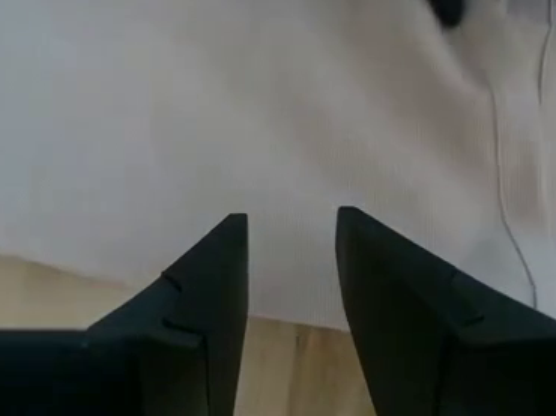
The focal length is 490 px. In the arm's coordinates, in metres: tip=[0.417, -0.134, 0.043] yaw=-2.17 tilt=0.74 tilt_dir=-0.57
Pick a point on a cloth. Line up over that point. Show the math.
Cloth: pixel (176, 63)
Going straight down, the gripper lands at: (287, 265)
Error right in the picture ≈ -0.037 m
Error up in the picture ≈ 0.070 m
Picture right, in the arm's axes = (cos(yaw), sin(yaw)) = (cos(-2.17), sin(-2.17)) = (-0.564, -0.826)
Picture up, in the arm's axes = (-sin(yaw), cos(yaw)) = (0.826, -0.564)
Move = error right × picture right + error up × picture up = -0.037 × (-0.564, -0.826) + 0.070 × (0.826, -0.564) = (0.079, -0.009) m
Target = tip + move = (0.417, -0.134) + (0.079, -0.009) = (0.496, -0.143) m
Length of the move = √(0.079² + (-0.009)²) = 0.080 m
Lined up before moving (within 0.02 m)? 0.080 ≥ 0.02, so no
